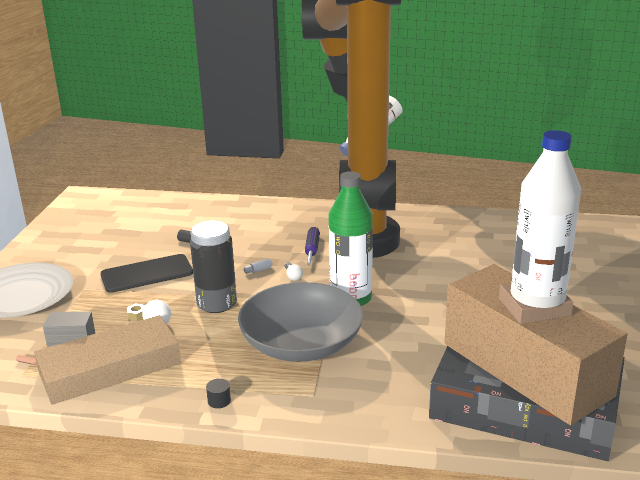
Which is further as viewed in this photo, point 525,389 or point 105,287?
point 105,287

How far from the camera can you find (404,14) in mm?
3802

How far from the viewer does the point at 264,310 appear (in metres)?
1.244

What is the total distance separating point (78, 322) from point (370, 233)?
1.461 ft

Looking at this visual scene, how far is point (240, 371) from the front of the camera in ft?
3.772

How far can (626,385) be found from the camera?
3.630 feet

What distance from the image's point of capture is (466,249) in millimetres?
1447

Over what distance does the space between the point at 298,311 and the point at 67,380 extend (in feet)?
1.160

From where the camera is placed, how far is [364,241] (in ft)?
4.076

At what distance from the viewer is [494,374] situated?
1033 millimetres

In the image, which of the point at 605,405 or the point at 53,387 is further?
the point at 53,387

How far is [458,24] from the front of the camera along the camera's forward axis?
3745 millimetres

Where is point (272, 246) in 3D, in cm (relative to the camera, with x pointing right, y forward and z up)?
(-8.5, 147.2, -1.2)

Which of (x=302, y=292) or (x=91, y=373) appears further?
(x=302, y=292)

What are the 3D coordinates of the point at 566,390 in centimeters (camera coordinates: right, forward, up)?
(28.1, 93.8, -17.1)

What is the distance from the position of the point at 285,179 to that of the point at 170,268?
2.464m

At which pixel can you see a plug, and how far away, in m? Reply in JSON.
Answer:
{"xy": [258, 266], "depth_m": 1.384}

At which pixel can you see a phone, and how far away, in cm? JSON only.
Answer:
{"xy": [146, 273], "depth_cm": 137.8}

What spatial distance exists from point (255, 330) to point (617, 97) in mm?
2943
